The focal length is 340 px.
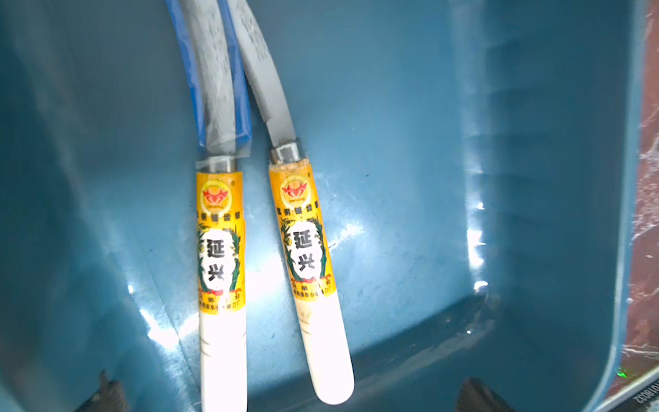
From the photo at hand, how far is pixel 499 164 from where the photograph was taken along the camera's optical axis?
21.0 cm

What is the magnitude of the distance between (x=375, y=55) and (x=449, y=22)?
0.04 m

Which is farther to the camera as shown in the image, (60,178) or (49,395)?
(60,178)

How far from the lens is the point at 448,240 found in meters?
0.22

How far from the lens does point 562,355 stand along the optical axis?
7.85 inches

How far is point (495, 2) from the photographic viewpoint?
0.612ft

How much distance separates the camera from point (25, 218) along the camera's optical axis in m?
0.12

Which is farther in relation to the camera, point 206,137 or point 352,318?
point 352,318

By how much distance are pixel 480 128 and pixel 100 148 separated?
0.20 metres

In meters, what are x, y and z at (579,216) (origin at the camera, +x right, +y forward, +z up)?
(0.117, 0.175, -0.004)

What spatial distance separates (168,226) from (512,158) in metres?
0.19

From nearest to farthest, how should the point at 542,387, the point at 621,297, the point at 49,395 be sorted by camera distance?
the point at 49,395 → the point at 621,297 → the point at 542,387

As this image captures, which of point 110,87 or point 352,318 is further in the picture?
point 352,318

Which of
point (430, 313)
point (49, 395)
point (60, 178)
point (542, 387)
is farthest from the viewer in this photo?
point (430, 313)

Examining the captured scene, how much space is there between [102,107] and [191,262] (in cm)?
7.8

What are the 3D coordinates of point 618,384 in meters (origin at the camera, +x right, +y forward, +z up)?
(0.249, 0.328, -0.146)

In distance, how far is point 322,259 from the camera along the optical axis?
0.17m

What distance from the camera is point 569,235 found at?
18.2 centimetres

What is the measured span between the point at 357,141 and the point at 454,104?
6.1 cm

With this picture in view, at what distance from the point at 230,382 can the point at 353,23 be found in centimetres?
17.8

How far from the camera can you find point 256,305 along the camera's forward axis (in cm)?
18.3

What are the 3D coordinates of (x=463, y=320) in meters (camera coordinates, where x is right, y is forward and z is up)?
(0.087, 0.236, -0.070)

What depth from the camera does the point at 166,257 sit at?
0.523 feet
